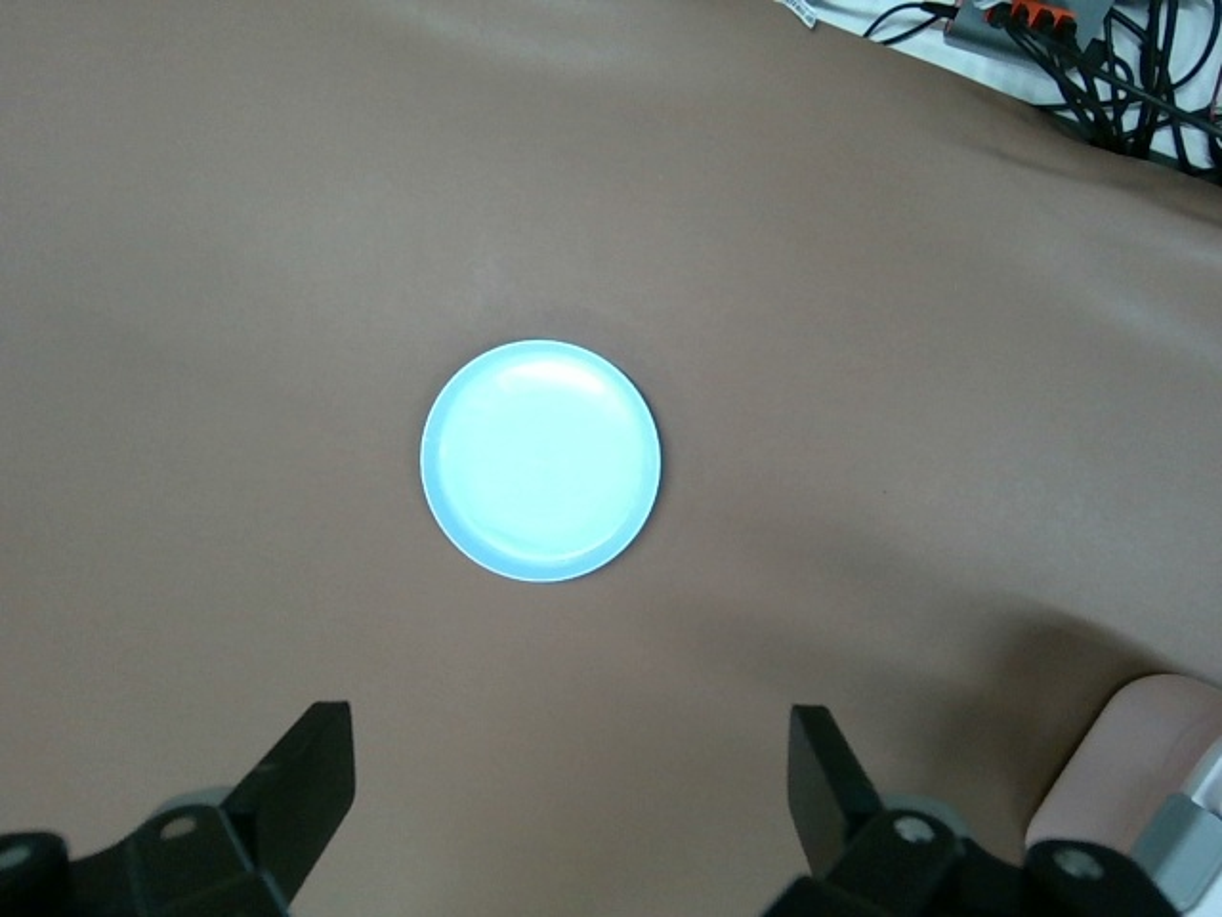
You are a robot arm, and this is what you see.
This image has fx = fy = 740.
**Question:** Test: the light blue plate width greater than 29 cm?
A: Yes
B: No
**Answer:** B

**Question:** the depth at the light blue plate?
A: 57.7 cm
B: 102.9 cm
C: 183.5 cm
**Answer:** A

